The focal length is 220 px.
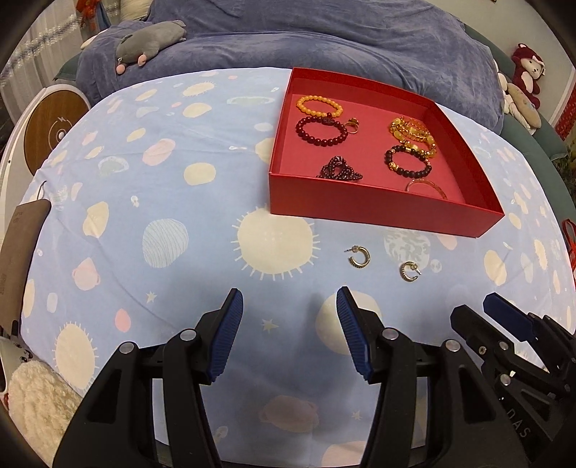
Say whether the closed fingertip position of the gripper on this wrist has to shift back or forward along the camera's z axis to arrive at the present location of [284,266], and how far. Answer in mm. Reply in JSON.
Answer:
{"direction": "forward", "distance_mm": 35}

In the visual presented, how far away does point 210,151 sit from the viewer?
225 mm

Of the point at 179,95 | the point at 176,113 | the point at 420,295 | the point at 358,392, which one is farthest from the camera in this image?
the point at 179,95

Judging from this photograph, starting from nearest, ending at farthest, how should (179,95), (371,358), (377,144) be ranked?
(371,358) < (377,144) < (179,95)

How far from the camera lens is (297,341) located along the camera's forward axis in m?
0.138

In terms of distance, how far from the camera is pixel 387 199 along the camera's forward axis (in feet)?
0.507

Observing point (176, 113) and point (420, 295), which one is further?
point (176, 113)

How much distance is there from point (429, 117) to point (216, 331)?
0.410 metres

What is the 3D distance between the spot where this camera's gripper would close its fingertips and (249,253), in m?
0.053

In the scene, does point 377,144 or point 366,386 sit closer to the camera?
point 366,386

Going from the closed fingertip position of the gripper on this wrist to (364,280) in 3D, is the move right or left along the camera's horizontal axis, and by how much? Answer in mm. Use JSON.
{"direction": "right", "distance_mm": 60}

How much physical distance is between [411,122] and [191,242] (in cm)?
35.7

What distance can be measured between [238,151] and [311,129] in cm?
9.6

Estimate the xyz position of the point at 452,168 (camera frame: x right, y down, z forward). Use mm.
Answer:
(229, -91, 237)

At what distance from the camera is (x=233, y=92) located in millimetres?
306

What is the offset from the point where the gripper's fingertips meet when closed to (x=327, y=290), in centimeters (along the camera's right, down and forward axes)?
(2.9, 0.7, 2.7)

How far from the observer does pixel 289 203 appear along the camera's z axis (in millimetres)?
172

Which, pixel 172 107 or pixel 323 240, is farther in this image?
pixel 172 107

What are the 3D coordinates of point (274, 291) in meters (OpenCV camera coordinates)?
(-0.010, 0.041, 0.155)

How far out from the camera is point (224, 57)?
24.77 inches

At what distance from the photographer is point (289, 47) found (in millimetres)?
635

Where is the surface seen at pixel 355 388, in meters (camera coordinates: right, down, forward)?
(0.046, 0.107, 0.121)

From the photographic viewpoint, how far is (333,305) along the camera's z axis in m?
0.152

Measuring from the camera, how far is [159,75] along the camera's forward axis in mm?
633

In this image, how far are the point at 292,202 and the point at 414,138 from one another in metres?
0.233

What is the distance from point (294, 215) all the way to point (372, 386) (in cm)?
15.0

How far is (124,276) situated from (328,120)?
286 millimetres
